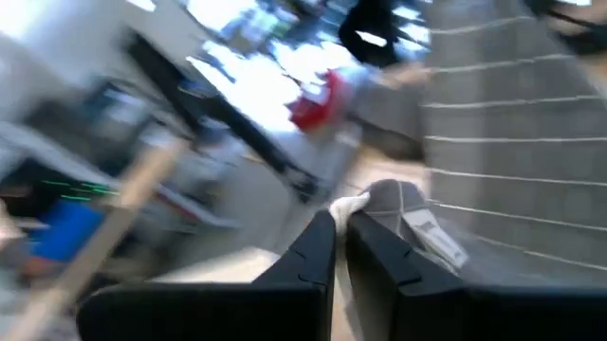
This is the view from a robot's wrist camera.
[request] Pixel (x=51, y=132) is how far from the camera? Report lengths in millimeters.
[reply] 3112 mm, roughly.
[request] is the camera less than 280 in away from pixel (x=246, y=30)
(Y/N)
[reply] Y.
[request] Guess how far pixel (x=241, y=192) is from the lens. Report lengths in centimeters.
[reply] About 319.2 cm from the camera.
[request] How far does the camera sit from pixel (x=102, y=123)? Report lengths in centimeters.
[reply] Estimated at 327.5 cm.
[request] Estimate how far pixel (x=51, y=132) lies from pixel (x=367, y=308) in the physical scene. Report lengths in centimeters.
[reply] It's about 403.7 cm.
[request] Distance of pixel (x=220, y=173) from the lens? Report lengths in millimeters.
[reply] 3854 mm.
